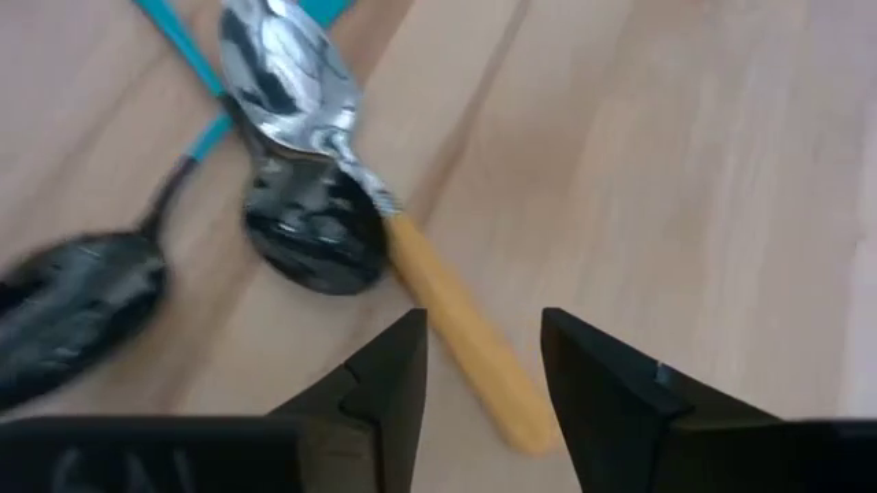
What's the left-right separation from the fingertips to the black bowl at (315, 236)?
The left/right displacement of the black bowl relative to the tool tip is 2 in left.

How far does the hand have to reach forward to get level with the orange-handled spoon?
The gripper's remaining advance to be level with the orange-handled spoon is 2 in.

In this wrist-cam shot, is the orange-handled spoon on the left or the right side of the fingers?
To grasp the orange-handled spoon, the jaws have to slide left.

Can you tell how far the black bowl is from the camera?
From the lens, the black bowl is about 5 in away.

